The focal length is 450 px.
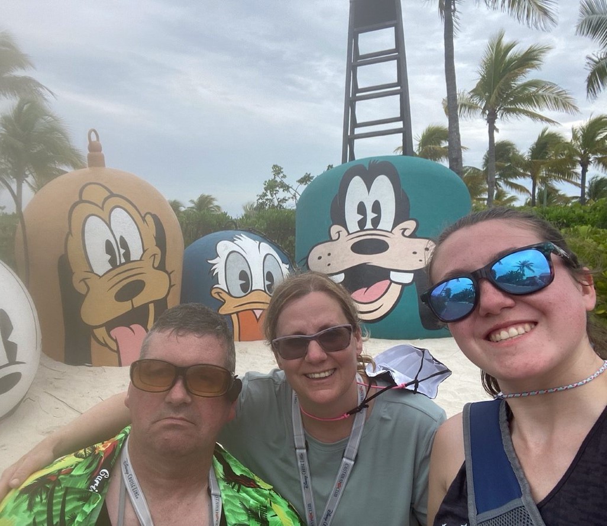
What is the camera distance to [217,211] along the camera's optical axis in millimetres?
14430

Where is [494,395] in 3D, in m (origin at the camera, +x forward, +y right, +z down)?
(1.44, 0.61, 0.43)

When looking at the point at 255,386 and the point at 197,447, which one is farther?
the point at 255,386

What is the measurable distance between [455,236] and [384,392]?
0.68 m

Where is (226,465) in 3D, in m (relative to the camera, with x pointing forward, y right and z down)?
(1.49, -0.26, 0.68)

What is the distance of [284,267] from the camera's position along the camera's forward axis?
673 cm

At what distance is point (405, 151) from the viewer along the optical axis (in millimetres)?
8984

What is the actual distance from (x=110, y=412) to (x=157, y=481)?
427 millimetres

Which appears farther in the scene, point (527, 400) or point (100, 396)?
point (100, 396)

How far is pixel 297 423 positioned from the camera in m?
1.59

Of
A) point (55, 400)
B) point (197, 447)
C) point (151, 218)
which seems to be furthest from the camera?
point (151, 218)

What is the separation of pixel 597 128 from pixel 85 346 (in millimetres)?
32697

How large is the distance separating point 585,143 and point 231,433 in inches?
1345

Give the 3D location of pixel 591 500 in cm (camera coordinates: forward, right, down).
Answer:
(91, 59, 49)

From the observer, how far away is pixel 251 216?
556 inches

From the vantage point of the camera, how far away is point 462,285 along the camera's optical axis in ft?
3.73

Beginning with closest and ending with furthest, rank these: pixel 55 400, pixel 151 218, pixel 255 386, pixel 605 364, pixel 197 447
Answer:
pixel 605 364 → pixel 197 447 → pixel 255 386 → pixel 55 400 → pixel 151 218

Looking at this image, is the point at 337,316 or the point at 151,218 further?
the point at 151,218

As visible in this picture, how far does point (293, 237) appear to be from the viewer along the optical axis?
14.2 m

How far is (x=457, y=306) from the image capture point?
1.14 metres

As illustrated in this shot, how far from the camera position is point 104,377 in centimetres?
482

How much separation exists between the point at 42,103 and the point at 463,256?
1887 cm

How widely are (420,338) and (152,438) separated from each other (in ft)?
18.5
